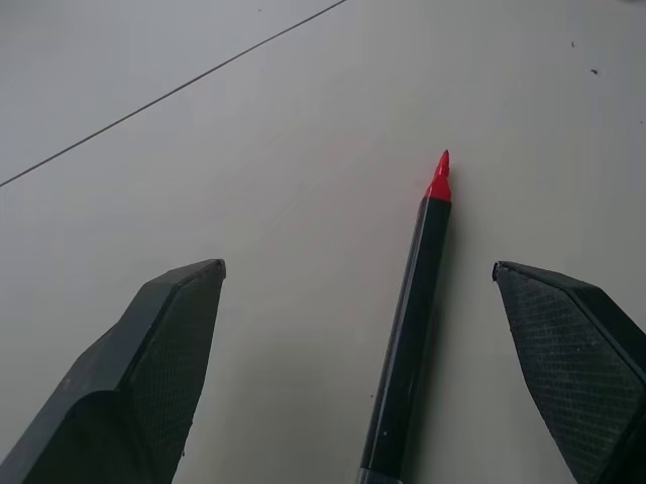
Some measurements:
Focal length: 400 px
Prompt: How far is the point at (629, 334) located from the marker located at (409, 322)?
1) 3.9 centimeters
2) 6.1 centimeters
3) 2.6 centimeters
4) 1.7 centimeters
Response: 2

Prompt: Tell me how much more distant the marker located at (409, 322) is than the point at (154, 430).
1) 2.5 centimeters
2) 1.2 centimeters
3) 5.4 centimeters
4) 11.4 centimeters
Response: 3

Prompt: hey which is further back, the point at (583, 392) or the point at (383, 318)
1) the point at (383, 318)
2) the point at (583, 392)
Response: 1

Prompt: Depth order question: does the point at (629, 334) come after the point at (507, 313) going away from the camera?
1) Yes
2) No
Response: 2

Prompt: From the camera's point of view, is the point at (108, 354) more than 3 centimeters away?
1) Yes
2) No
Response: 1

Prompt: how far away is the point at (108, 354) from the point at (154, 430)
(in cm)
Response: 1.5 centimeters.

Prompt: In this photo, does the point at (616, 366) lie less than 3 centimeters from the point the shot was taken from?
1) No
2) Yes
Response: 1

Prompt: how far away is the point at (583, 392) from the point at (616, 366)
(in cm)
Response: 0.9 centimeters.

